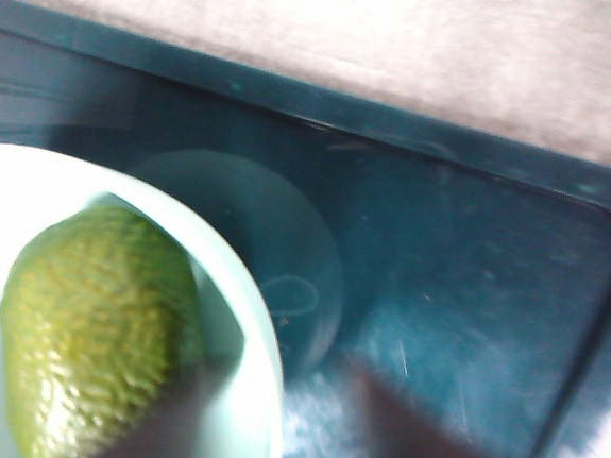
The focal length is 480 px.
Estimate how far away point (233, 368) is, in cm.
11.4
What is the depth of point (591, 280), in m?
0.13
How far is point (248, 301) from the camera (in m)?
0.11
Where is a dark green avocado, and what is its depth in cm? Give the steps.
Position in the image: (96, 335)
Endpoints: (5, 411), (174, 240)
Span in the image = sqrt((174 - 5)^2 + (411 - 240)^2) = 240 px
Real span: about 5.9 cm
Distance = focal length * real span / span in the image = 480 * 5.9 / 240 = 11.8 cm
